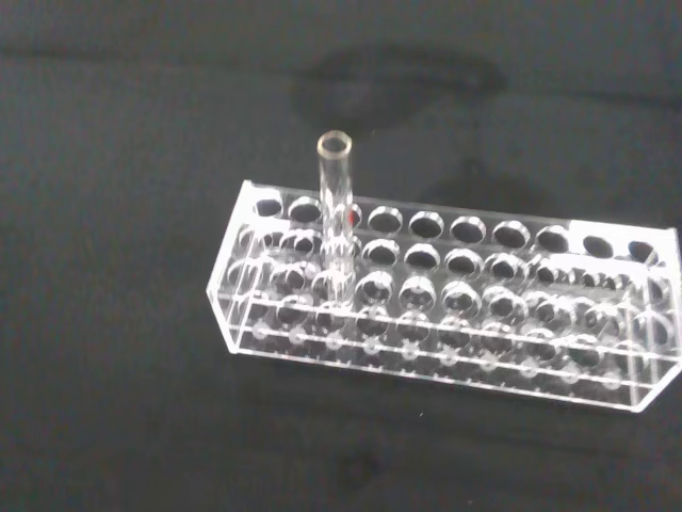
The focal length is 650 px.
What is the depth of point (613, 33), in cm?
58.0
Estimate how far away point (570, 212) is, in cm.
46.7
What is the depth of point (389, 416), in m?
0.383
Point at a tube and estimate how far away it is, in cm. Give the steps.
Pixel: (338, 213)
Endpoints: (323, 218), (351, 218)
Apparent size = 351 − 323 = 28 px
Physical size ≈ 1.5 cm
Distance = focal length × physical size ÷ apparent size = 650 × 1.5 ÷ 28 = 34.8 cm
